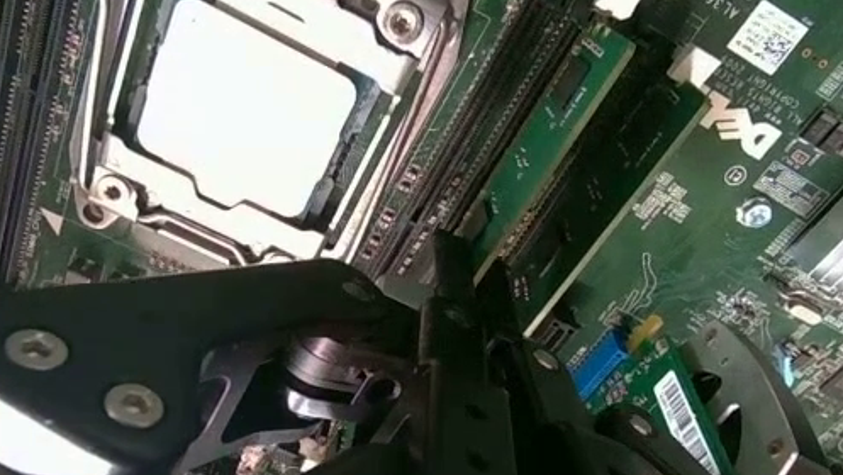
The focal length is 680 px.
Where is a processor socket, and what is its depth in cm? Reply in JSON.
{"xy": [270, 68], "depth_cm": 15.0}
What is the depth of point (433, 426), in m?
0.088
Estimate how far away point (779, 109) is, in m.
0.155
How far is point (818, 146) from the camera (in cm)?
15.8
